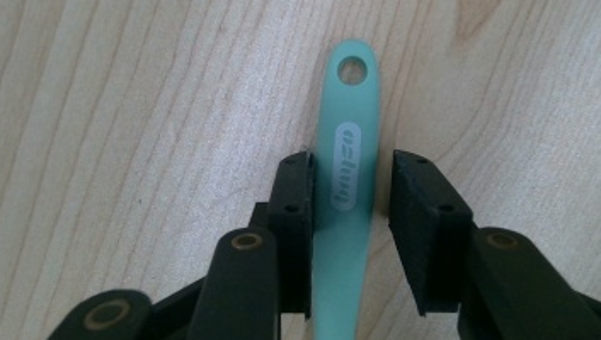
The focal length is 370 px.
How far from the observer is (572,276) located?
0.11 meters

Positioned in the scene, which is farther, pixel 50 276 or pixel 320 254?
pixel 50 276

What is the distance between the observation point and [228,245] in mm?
68

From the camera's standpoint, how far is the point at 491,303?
59 mm

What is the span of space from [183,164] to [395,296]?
0.08m

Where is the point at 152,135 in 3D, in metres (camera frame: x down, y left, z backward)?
(-0.010, 0.044, -0.112)

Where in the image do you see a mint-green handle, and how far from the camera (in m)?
(344, 204), 0.090 m

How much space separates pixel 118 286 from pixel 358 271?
0.08 metres

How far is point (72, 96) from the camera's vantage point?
0.11 metres

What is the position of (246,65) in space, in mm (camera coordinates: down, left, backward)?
(-30, 16, -107)

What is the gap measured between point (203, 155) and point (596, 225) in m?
0.12

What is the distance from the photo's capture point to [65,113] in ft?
0.37

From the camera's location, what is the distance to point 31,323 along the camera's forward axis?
0.407 feet

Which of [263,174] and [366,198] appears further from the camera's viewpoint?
[263,174]

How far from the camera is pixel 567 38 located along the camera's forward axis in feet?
0.33

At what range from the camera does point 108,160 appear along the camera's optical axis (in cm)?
11.4
